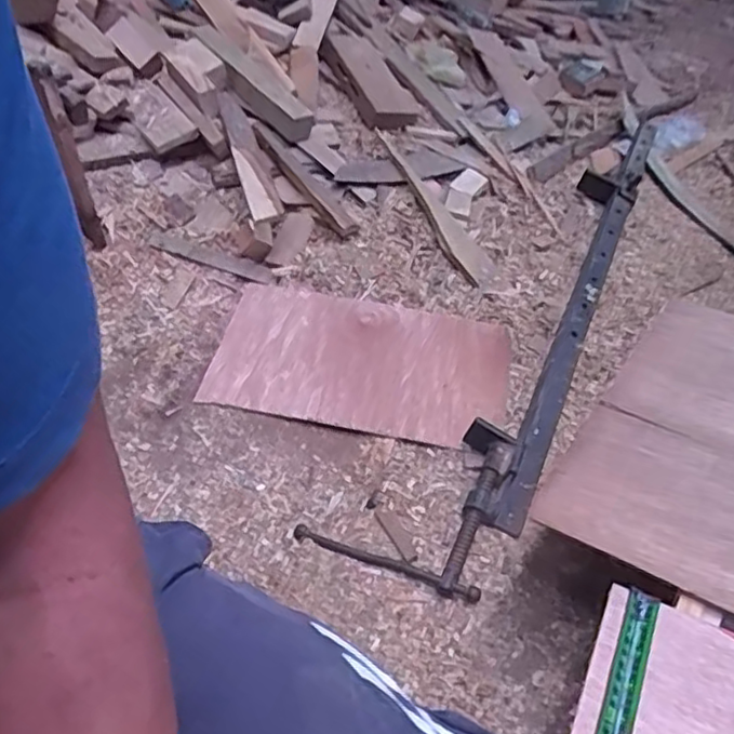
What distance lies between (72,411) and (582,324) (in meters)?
0.958

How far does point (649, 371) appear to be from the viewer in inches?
29.05

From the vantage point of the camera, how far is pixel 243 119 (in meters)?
1.235

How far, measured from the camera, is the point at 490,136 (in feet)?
4.754

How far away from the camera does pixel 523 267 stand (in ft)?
3.892

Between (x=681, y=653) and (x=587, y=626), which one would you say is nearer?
(x=681, y=653)

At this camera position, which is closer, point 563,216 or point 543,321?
point 543,321

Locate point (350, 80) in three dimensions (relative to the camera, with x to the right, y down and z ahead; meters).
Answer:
(-0.033, -0.580, 1.376)

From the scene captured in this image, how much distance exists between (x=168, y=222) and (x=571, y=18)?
1.735m

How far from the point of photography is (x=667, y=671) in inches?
18.93

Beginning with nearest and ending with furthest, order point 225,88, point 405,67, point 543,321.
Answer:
point 543,321 → point 225,88 → point 405,67

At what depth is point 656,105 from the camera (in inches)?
72.39

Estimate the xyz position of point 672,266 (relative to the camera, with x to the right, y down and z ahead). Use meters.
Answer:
(0.549, -0.180, 1.219)

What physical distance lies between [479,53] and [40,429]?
1646mm

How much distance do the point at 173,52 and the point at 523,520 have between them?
1.003 m

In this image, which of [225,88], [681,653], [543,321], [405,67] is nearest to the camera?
[681,653]

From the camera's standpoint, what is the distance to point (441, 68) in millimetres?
1543

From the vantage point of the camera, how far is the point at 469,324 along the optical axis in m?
1.071

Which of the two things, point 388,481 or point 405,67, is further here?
point 405,67

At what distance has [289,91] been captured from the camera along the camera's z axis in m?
1.245

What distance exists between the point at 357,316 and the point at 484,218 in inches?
15.18

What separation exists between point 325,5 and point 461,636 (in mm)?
1335

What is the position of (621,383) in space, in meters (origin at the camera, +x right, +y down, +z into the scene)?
(0.273, 0.017, 0.728)
